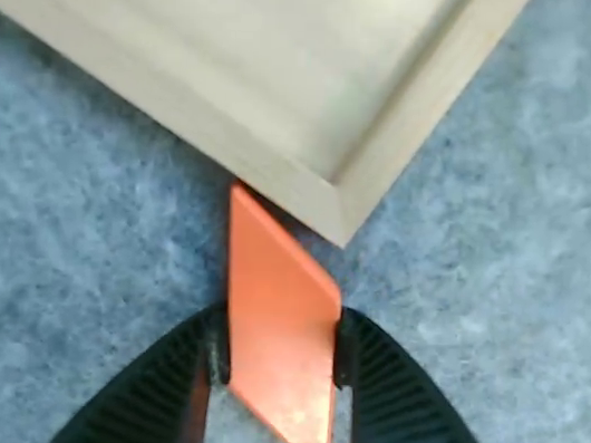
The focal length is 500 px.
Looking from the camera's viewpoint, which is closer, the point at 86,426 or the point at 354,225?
the point at 86,426

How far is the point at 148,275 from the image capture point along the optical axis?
0.11 meters

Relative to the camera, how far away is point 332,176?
10.8 centimetres

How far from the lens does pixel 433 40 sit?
0.342ft

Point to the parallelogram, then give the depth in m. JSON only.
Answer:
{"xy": [280, 295], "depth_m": 0.108}

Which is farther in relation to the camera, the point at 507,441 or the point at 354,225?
the point at 507,441

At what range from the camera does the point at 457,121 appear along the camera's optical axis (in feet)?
0.37

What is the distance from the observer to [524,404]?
131 mm

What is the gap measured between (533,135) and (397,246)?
39 mm

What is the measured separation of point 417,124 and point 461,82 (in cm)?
1.2

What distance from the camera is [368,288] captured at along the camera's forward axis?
0.390 feet

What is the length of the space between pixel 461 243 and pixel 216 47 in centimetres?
7.0

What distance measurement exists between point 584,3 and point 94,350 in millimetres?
133

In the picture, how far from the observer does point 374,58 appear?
0.11m

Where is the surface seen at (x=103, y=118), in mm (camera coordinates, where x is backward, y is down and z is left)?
(-104, -21, 40)

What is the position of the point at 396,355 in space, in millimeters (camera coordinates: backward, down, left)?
(-103, 27, -21)

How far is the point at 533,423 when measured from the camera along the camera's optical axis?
0.13 m

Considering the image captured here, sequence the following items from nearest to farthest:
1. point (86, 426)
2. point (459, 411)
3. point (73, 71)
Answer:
point (86, 426), point (73, 71), point (459, 411)
